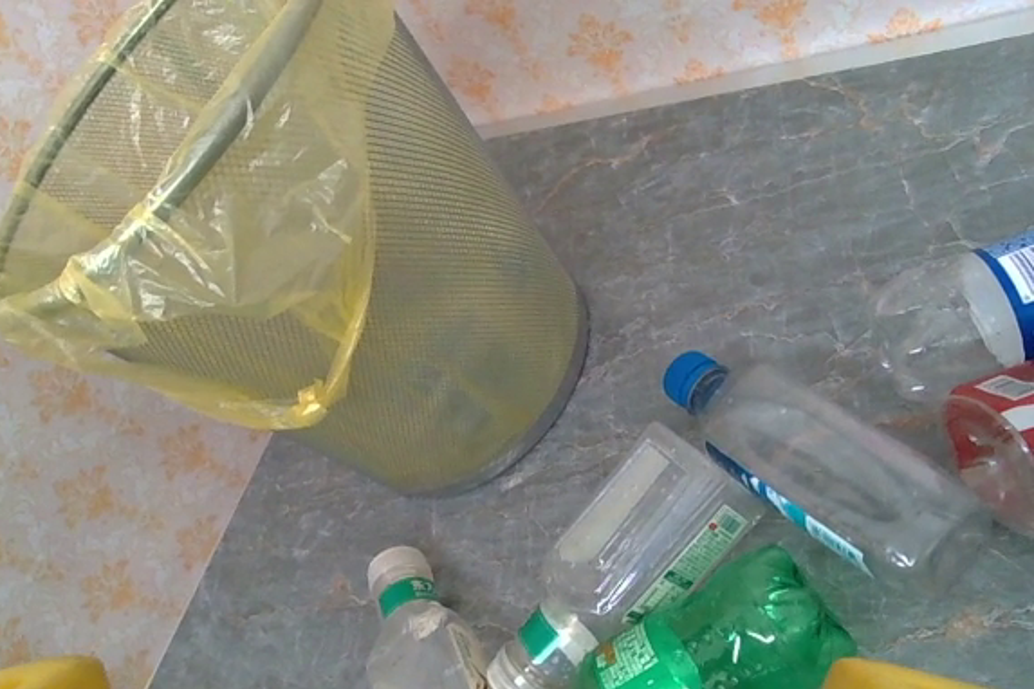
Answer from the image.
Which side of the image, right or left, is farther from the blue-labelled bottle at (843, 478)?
left
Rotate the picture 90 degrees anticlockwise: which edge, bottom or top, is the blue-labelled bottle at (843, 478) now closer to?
top
